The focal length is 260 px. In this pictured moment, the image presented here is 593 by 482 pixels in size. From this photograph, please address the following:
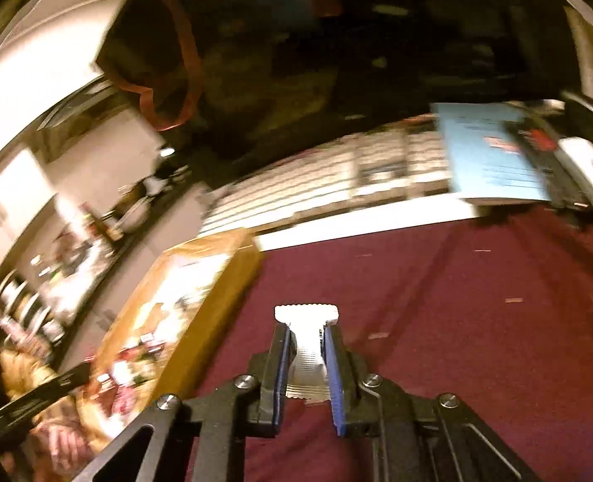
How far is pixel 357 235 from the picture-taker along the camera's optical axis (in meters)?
0.24

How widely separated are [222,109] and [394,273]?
35.6 centimetres

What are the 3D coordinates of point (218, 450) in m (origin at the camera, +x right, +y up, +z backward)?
(-0.019, -0.049, -0.044)

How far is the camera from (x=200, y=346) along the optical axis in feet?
0.72

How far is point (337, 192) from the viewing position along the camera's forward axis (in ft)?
0.92

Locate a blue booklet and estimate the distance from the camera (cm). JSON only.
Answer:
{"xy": [490, 150], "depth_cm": 18.0}

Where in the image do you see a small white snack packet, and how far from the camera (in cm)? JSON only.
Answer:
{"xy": [307, 346], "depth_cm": 11.2}

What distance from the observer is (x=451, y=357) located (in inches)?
4.58

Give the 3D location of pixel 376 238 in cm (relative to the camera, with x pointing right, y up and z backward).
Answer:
(7.2, 0.3, -22.7)

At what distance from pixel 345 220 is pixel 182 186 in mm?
1127

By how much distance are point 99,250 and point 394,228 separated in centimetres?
116.3

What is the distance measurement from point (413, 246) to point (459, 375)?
0.11 metres

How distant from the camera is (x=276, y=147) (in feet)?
1.32

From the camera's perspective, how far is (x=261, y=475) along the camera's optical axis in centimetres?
11.0

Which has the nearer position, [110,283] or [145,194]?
[110,283]

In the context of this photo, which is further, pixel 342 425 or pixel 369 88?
pixel 369 88

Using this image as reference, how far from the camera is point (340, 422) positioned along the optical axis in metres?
0.06

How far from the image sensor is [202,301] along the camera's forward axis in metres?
0.23

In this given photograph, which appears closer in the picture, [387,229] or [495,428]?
[495,428]

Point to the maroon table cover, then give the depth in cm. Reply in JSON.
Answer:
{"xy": [445, 313], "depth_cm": 13.9}
